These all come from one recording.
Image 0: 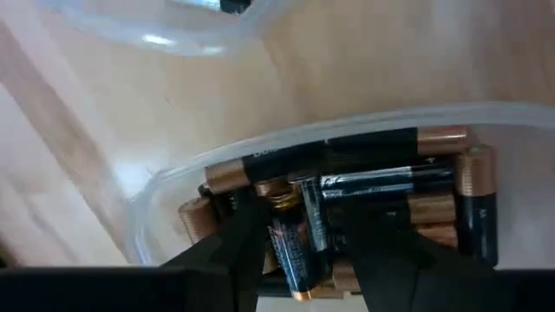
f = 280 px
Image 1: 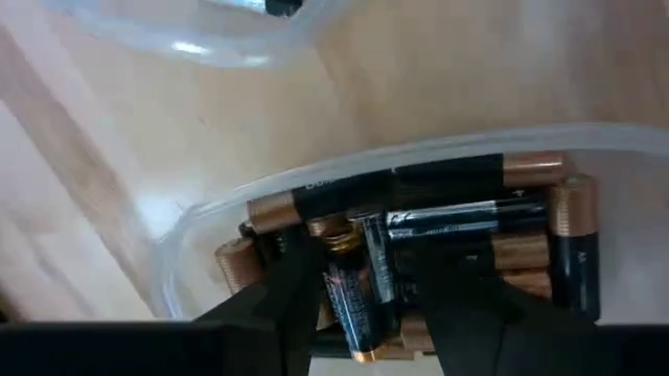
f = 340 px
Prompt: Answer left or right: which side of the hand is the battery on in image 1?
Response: Right.

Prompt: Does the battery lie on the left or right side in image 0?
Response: Right.

